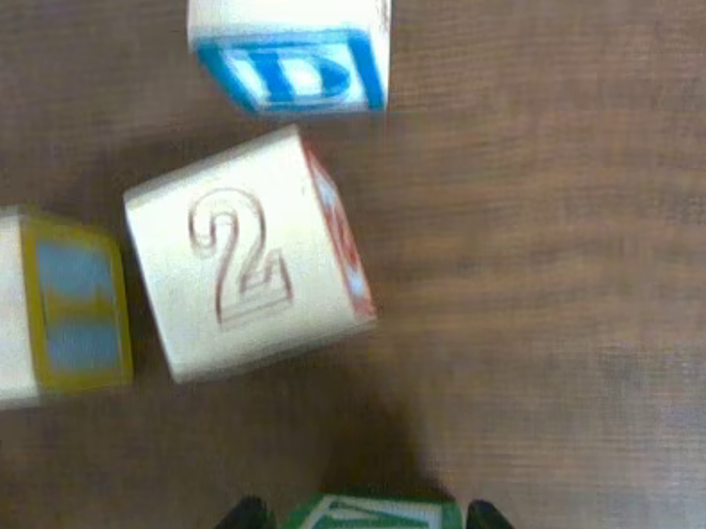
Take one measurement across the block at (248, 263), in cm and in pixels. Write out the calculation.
Physical size ≈ 3.2 cm
Endpoints: (213, 157), (278, 352)
Apparent size = √((278 − 213)² + (352 − 157)²) = 206 px
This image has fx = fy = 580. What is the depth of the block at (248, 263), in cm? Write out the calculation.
Distance = focal length × physical size / apparent size = 580 × 3.2 / 206 = 9.0 cm
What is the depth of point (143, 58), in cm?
12.8
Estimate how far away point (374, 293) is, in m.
0.12
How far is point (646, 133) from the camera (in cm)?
11.2
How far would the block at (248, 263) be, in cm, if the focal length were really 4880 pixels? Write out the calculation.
Distance = focal length × physical size / apparent size = 4880 × 3.2 / 206 = 75.8 cm
